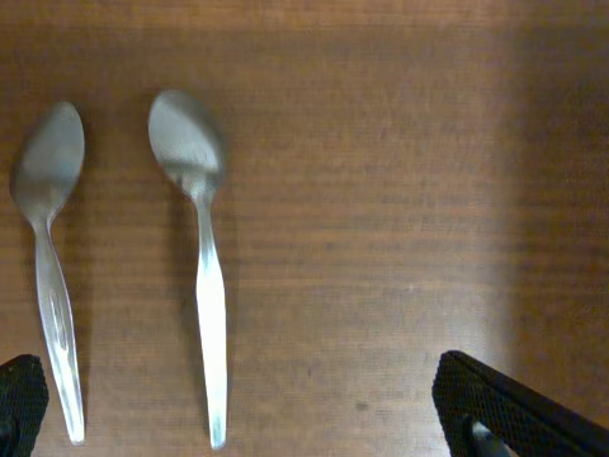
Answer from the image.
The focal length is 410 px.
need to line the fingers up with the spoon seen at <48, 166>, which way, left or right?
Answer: left
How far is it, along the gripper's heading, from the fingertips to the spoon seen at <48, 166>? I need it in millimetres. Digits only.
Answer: 67
